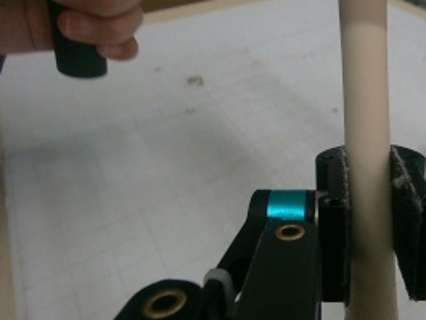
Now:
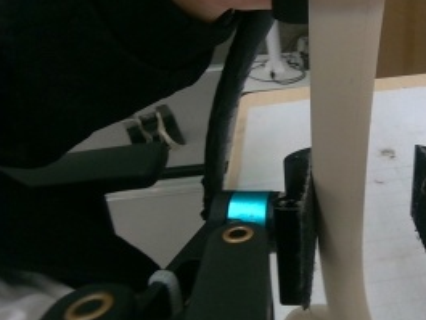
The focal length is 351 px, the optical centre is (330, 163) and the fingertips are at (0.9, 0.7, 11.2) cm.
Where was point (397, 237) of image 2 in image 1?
[220, 158]
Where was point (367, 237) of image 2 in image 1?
[190, 164]
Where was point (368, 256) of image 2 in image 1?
[195, 182]
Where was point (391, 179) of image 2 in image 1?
[203, 105]
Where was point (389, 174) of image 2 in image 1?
[201, 100]
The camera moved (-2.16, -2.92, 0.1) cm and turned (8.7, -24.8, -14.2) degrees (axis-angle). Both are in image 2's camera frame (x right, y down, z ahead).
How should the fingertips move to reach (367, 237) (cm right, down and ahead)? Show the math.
Same point in image 1: (190, 164)
Lens distortion: small
Corrected for the turn = (190, 164) rotated by (-8.7, 24.8, 14.2) degrees = (344, 202)
Shift in y = 202 - 237 = -35 px
Pixels from centre = 202 - 163 = 39 px
Depth = (focal length * move down - pixels from centre * move ahead) / shift = (351 * (-2.92) - 39 * 0.1) / (-35) = (-1024.92 - 3.9) / (-35) = -1028.82 / (-35) = 29.4 cm
Right of the camera = (x - centre x) * depth / focal length = (367 - 330) * 29.4 / 351 = 3.1 cm
Down from the camera = (y - centre y) * depth / focal length = (237 - 163) * 29.4 / 351 = 6.2 cm
Offset = (right, down, depth) - fingertips = (3.1, 6.2, 29.4) - (0.9, 0.7, 11.2) = (2.2, 5.5, 18.2) cm
If I closed now, would that point be between the fingertips? no
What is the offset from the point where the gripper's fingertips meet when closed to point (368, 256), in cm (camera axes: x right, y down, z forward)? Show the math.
Same point in image 1: (195, 182)
Lens distortion: small
Corrected for the turn = (195, 182) rotated by (-8.7, 24.8, 14.2) degrees = (344, 220)
Shift in y = 220 - 256 = -36 px
Pixels from centre = 220 - 163 = 57 px
Depth = (focal length * move down - pixels from centre * move ahead) / shift = (351 * (-2.92) - 57 * 0.1) / (-36) = (-1024.92 - 5.7) / (-36) = -1030.62 / (-36) = 28.6 cm
Right of the camera = (x - centre x) * depth / focal length = (368 - 330) * 28.6 / 351 = 3.1 cm
Down from the camera = (y - centre y) * depth / focal length = (256 - 163) * 28.6 / 351 = 7.6 cm
Offset = (right, down, depth) - fingertips = (3.1, 7.6, 28.6) - (0.9, 0.7, 11.2) = (2.2, 6.9, 17.4) cm
If I closed now, would that point be between the fingertips? no
